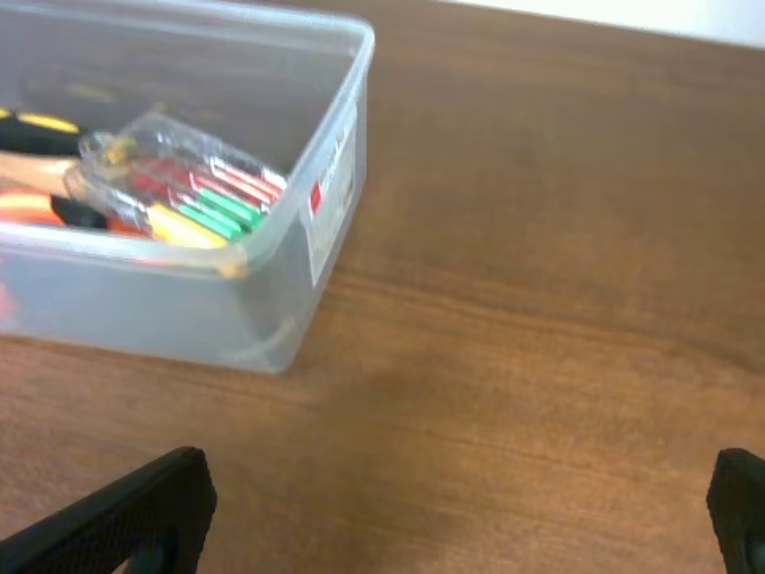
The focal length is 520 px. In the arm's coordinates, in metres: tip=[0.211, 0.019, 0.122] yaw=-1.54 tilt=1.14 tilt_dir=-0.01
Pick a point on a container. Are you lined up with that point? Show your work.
Container: at (249, 70)
Spot straight below the gripper: below the picture
Offset right in the picture: about -0.127 m
Offset up in the picture: about 0.274 m
Picture right, in the arm's axes = (cos(yaw), sin(yaw)) = (cos(-1.54), sin(-1.54)) = (0.031, -1.000)
Picture up, in the arm's axes = (-sin(yaw), cos(yaw)) = (1.000, 0.031)
Move = offset right * picture right + offset up * picture up = -0.127 * (0.031, -1.000) + 0.274 * (1.000, 0.031) = (0.270, 0.135) m
Target = tip + move = (0.211, 0.019) + (0.270, 0.135) = (0.481, 0.154) m
Distance to move = sqrt(0.270^2 + 0.135^2) = 0.302 m
Lined up (within 0.02 m)? 0.302 >= 0.02, so no
